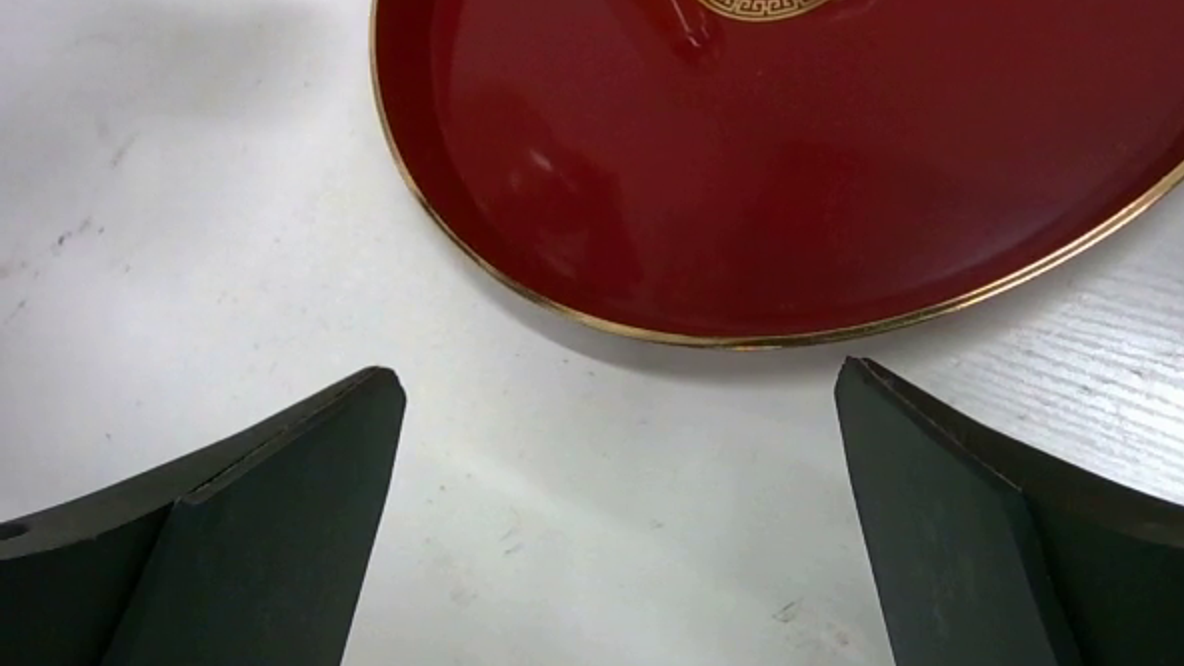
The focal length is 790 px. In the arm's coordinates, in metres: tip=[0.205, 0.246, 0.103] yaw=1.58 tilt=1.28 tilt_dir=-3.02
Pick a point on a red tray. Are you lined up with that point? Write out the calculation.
Red tray: pixel (877, 51)
Spot straight below the gripper: (738, 451)
Gap right in the picture ~ 0.053 m
Gap up in the picture ~ 0.117 m
Picture right, in the arm's axes = (cos(yaw), sin(yaw)) = (cos(1.58), sin(1.58)) = (-0.009, 1.000)
Picture up, in the arm's axes = (-sin(yaw), cos(yaw)) = (-1.000, -0.009)
Move = gap right * picture right + gap up * picture up = 0.053 * (-0.009, 1.000) + 0.117 * (-1.000, -0.009) = (-0.117, 0.052) m
Target = tip + move = (0.205, 0.246) + (-0.117, 0.052) = (0.088, 0.298) m
Length of the move = sqrt((-0.117)**2 + 0.052**2) = 0.128 m
Lined up (within 0.02 m)? 0.128 >= 0.02, so no
